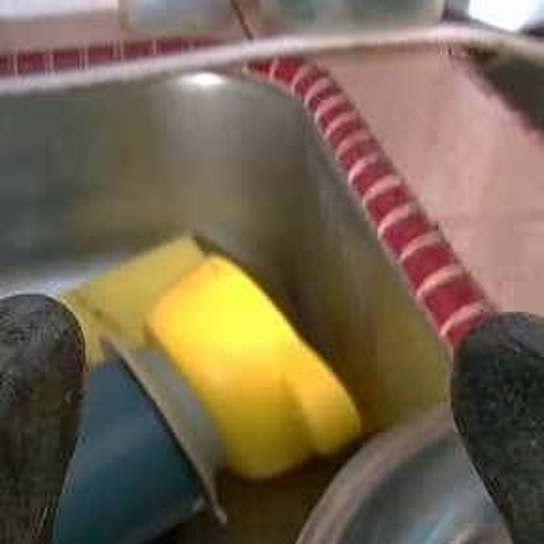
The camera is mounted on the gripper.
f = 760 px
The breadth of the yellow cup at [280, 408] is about 4.9 centimeters.
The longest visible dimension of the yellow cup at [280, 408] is 9.6 centimeters.
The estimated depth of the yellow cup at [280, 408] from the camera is 31.1 centimeters.
